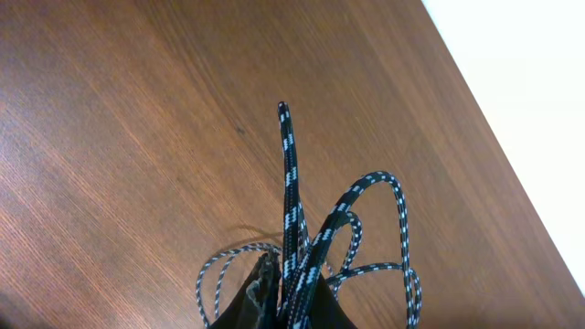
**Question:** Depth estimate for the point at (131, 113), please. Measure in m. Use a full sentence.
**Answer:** By my estimate, the point at (131, 113) is 0.357 m from the camera.

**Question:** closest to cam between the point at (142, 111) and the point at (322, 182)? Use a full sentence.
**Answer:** Of the point at (142, 111) and the point at (322, 182), the one in front from the camera's view is the point at (142, 111).

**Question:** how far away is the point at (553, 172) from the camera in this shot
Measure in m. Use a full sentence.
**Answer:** Relative to the camera, the point at (553, 172) sits at a depth of 0.543 m.

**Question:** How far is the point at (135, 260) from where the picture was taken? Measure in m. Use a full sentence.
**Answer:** The distance between the camera and the point at (135, 260) comes out to 0.352 m.

